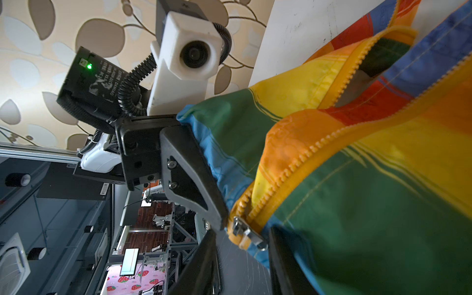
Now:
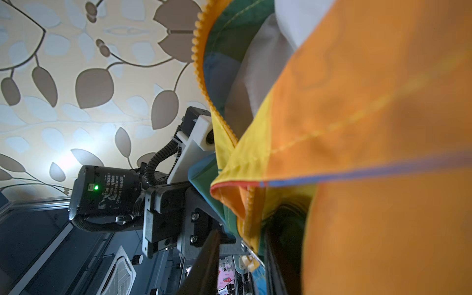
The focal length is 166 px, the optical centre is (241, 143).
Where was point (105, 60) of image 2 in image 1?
[124, 17]
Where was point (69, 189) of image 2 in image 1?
[18, 137]
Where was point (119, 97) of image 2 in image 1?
[125, 57]
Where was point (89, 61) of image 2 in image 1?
[107, 12]
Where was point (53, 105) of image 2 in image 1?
[42, 38]
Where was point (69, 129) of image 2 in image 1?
[51, 69]
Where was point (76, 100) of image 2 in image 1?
[74, 43]
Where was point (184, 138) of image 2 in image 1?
moved
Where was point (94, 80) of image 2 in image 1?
[103, 31]
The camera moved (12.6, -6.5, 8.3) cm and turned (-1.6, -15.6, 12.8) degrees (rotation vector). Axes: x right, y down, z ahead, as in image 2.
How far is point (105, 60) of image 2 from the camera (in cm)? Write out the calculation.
Same point in image 1: (124, 17)
Lens distortion: small, but non-square pixels can throw off triangulation
Depth by eye ≈ 48.7 cm
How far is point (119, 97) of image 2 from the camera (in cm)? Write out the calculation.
Same point in image 1: (125, 57)
Lens distortion: small, but non-square pixels can throw off triangulation
Depth by eye ≈ 53.6 cm
